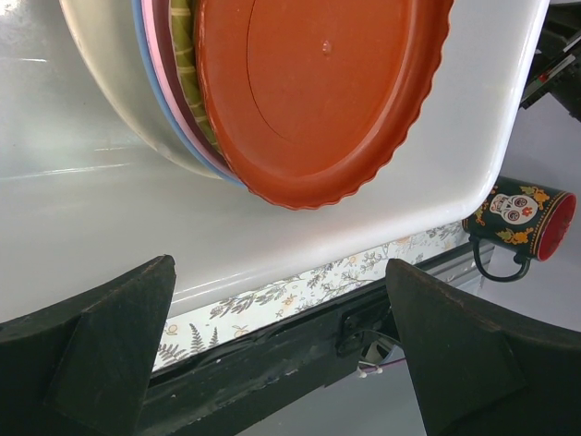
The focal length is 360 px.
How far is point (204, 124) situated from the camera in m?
0.17

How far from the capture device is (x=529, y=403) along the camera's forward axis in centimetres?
6.4

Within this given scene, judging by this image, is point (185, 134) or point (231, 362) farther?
point (231, 362)

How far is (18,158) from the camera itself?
20.1 centimetres

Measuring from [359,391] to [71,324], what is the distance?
56.2cm

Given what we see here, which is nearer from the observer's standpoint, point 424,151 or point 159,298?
point 159,298

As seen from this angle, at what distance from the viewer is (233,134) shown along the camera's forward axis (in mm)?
176

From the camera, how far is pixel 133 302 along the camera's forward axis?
109 millimetres

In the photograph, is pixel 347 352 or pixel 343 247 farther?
pixel 347 352

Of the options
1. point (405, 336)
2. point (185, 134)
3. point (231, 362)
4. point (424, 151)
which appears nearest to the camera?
point (405, 336)

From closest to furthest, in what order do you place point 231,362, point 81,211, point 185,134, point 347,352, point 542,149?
point 185,134
point 81,211
point 231,362
point 347,352
point 542,149

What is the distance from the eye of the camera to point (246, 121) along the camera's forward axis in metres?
0.18

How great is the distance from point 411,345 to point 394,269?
29mm

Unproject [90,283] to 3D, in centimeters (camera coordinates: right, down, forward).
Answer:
(-8.3, 2.7, 14.7)

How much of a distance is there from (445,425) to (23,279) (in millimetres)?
161

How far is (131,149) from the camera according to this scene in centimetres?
23.7

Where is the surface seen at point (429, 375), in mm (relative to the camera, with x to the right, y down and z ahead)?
(41, 47, 106)

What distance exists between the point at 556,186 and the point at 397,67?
491 millimetres

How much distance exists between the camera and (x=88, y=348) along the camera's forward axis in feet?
0.28

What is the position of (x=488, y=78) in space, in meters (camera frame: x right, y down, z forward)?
(0.151, -0.106, 0.277)

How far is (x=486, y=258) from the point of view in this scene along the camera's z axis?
2.174 ft

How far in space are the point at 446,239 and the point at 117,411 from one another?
54.7 cm

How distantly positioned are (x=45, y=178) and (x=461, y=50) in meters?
0.31
